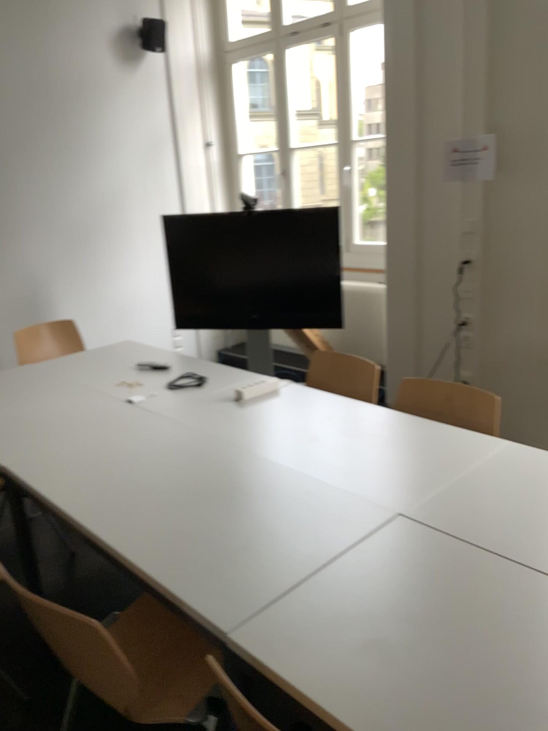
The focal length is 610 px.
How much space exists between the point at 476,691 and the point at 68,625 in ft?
2.63

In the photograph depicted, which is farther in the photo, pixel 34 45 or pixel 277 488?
pixel 34 45

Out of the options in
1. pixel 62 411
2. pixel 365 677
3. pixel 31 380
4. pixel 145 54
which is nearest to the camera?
pixel 365 677

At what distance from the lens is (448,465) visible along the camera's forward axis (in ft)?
6.15

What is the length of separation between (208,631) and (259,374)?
2866 mm

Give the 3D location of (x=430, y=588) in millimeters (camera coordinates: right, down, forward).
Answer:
(341, 497, 1325)

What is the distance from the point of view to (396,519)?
1598 mm

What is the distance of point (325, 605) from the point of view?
1295mm

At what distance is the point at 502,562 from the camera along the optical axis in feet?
4.58

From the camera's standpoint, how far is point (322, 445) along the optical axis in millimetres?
2072

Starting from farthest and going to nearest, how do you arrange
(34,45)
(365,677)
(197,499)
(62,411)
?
(34,45) → (62,411) → (197,499) → (365,677)

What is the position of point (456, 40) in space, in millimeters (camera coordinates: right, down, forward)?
(951, -1642, 3180)

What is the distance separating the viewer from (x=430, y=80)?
3.35 meters

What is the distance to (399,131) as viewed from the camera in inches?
139

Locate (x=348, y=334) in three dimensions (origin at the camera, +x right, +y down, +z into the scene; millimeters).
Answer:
(586, -182, 4777)

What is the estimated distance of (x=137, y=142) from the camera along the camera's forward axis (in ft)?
15.9

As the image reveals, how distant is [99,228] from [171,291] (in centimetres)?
80

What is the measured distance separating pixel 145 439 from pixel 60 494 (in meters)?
0.42

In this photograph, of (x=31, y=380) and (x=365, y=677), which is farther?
(x=31, y=380)

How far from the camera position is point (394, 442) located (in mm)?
2059

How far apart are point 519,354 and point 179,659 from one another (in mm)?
2512

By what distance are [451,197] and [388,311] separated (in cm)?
80

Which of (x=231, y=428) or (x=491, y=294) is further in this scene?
(x=491, y=294)
